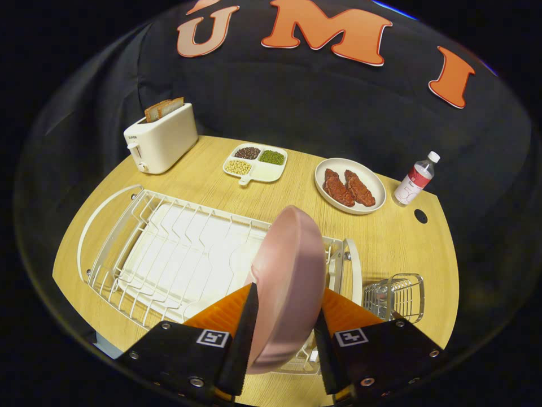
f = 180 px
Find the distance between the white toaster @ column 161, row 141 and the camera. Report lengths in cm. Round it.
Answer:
37 cm
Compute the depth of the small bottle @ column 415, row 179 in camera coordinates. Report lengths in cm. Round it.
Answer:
35 cm
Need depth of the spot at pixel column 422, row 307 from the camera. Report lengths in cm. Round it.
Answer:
15 cm
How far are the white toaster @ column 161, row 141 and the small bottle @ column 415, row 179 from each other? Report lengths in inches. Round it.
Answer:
25 in
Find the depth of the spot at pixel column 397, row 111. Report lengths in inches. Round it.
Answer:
14 in
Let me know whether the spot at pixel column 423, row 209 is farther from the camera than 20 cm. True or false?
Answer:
true
